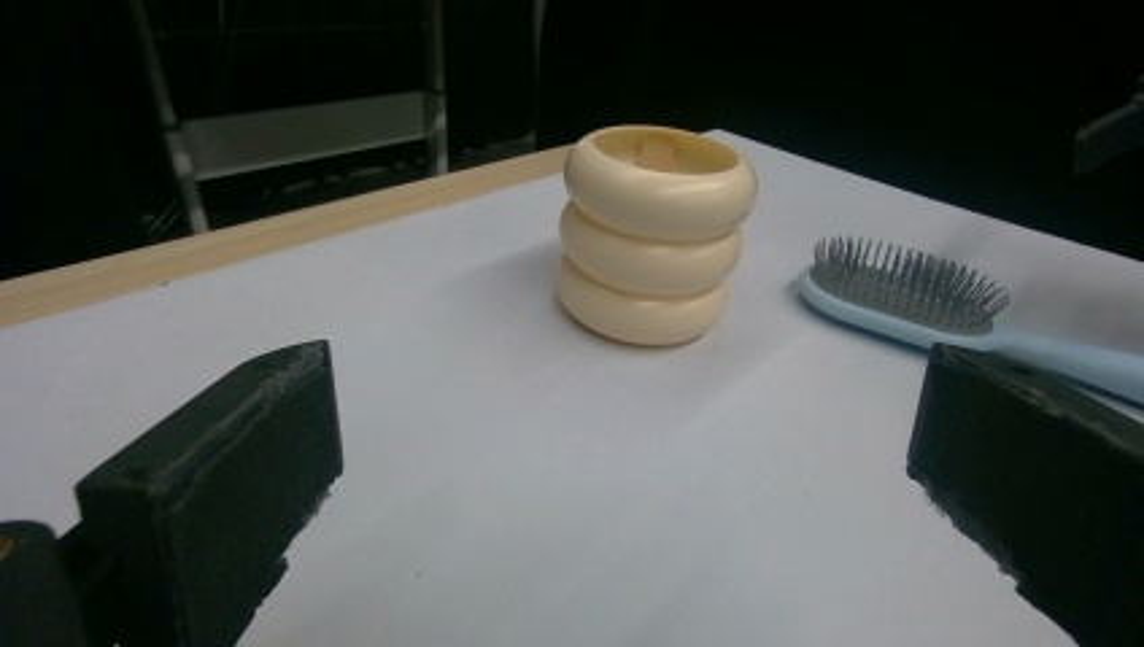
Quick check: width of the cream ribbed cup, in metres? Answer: 0.094 metres
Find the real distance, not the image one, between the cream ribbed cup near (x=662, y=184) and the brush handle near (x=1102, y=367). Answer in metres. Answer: 0.274 metres
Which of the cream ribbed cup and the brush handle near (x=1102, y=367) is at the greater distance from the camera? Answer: the brush handle
